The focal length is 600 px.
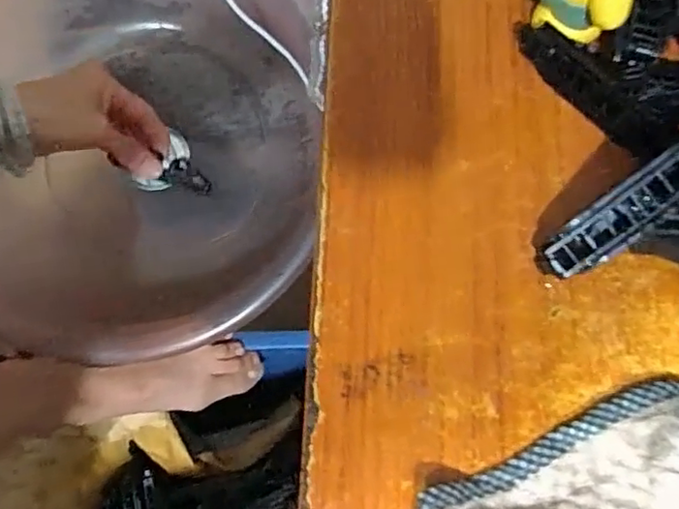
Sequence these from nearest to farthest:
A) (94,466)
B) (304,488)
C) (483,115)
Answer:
(304,488)
(483,115)
(94,466)

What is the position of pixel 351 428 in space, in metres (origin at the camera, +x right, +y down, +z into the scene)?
(0.004, 0.062, 0.216)

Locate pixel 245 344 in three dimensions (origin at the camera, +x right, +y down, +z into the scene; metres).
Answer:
(-0.080, 0.077, 0.518)

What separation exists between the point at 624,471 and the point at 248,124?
467 millimetres

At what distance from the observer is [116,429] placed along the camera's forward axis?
1.915 ft

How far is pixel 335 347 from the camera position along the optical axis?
0.23m

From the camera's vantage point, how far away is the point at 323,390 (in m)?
0.22

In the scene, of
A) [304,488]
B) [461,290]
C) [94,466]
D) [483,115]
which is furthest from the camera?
[94,466]

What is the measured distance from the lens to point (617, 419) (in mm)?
211

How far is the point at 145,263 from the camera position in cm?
58.8

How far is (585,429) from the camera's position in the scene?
0.21 m

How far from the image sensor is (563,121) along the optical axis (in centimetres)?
25.6

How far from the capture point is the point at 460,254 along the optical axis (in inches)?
9.40

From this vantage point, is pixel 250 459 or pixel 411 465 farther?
pixel 250 459

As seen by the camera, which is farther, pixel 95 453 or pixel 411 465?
pixel 95 453

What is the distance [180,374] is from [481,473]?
32.0cm

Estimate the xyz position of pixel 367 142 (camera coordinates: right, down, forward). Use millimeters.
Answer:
(12, -47, 253)

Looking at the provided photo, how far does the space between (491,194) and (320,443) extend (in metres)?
0.12

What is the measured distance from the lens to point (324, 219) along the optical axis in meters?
0.24

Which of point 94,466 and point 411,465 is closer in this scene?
point 411,465

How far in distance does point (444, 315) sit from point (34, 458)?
0.42 meters

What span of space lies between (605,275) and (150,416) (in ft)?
1.41

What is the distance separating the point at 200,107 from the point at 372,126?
377 mm
